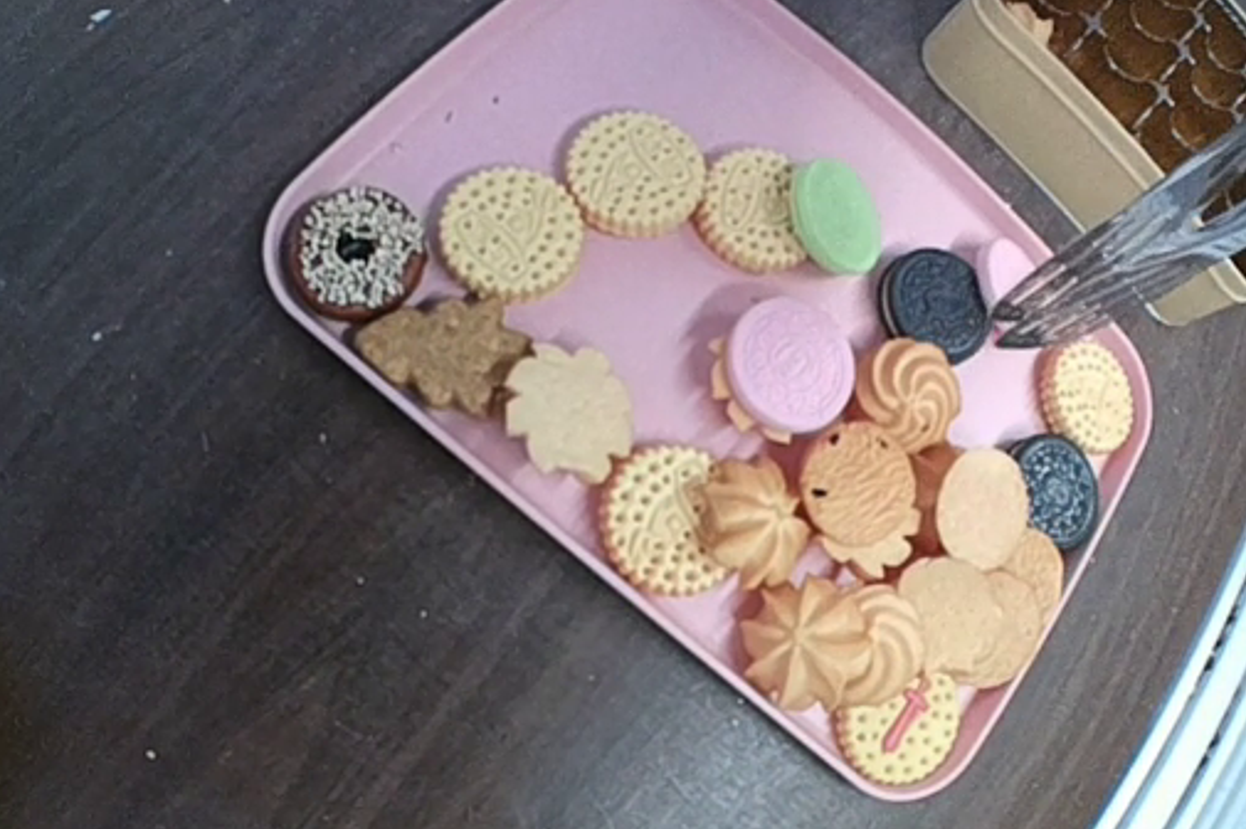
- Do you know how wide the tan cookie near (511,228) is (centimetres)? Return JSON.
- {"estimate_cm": 4.7}
